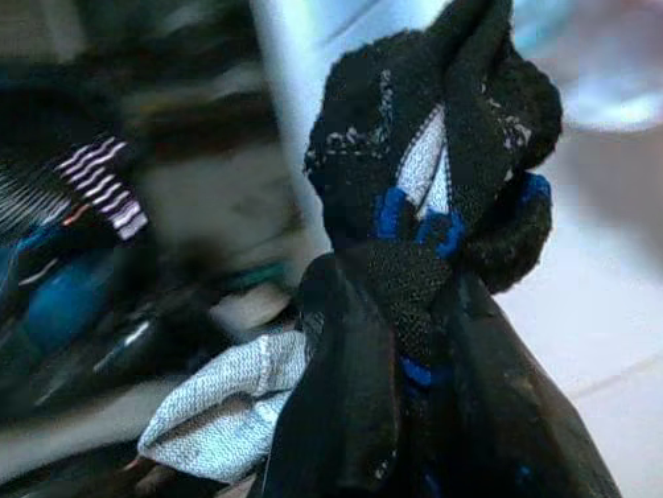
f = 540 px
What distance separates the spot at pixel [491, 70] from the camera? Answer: 10.8 cm
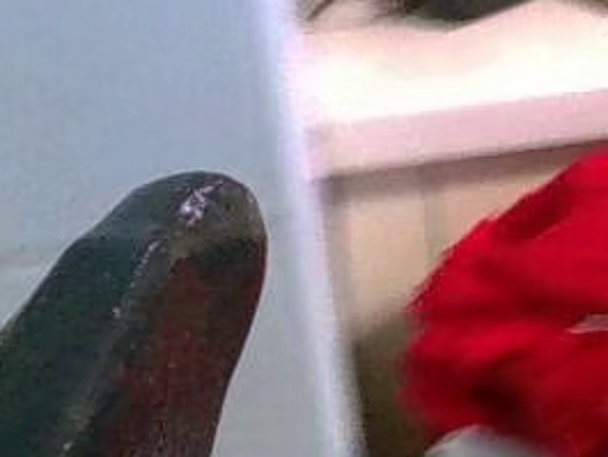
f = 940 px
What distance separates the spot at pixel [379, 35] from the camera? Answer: 68.7 cm
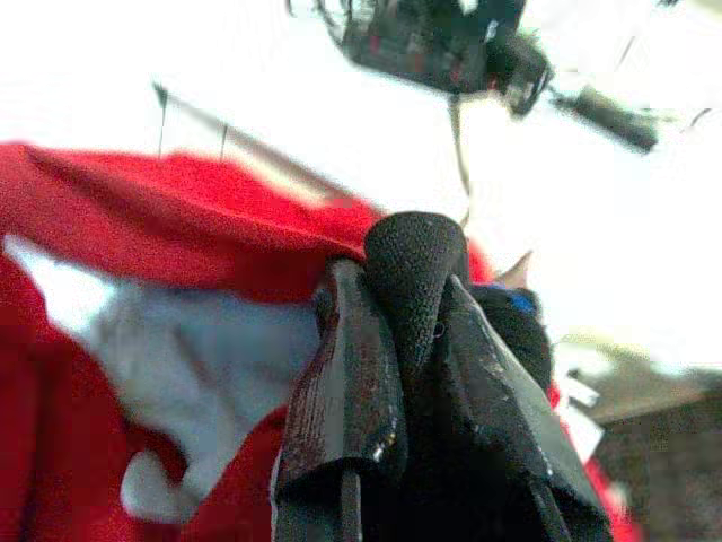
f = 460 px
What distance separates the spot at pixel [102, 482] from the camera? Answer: 14.9 cm
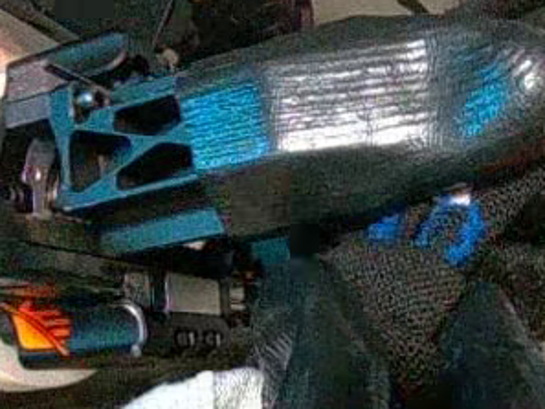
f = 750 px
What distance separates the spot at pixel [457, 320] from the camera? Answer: 8.5 cm
